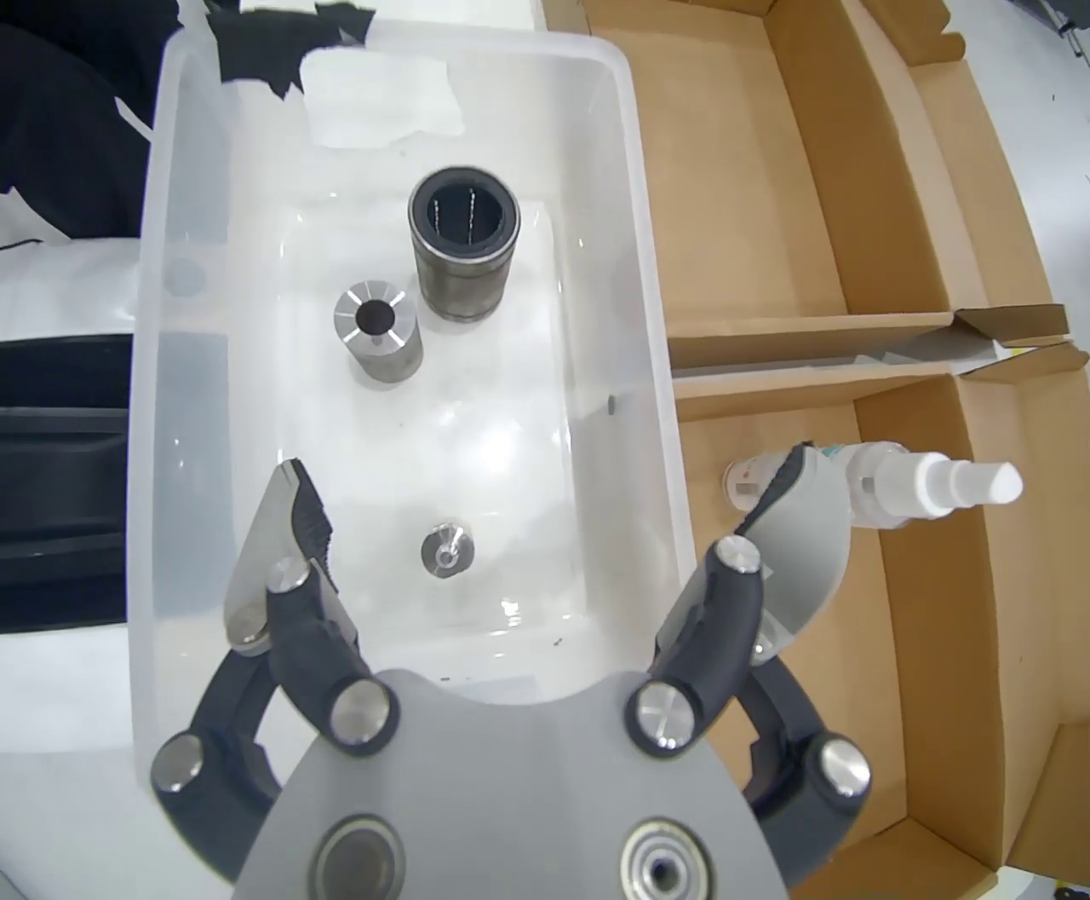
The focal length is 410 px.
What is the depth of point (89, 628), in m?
0.385
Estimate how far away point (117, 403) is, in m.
0.536
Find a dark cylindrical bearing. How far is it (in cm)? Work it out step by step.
Location: (463, 214)
Endpoints: (464, 167), (464, 320)
Size in pixels = 320 - 167 = 153 px
True size: about 7.8 cm
Depth = focal length * true size / size in pixels = 410 * 7.8 / 153 = 20.9 cm
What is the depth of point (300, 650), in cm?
7.0
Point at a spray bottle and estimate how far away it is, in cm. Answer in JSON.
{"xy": [895, 486], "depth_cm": 15.9}
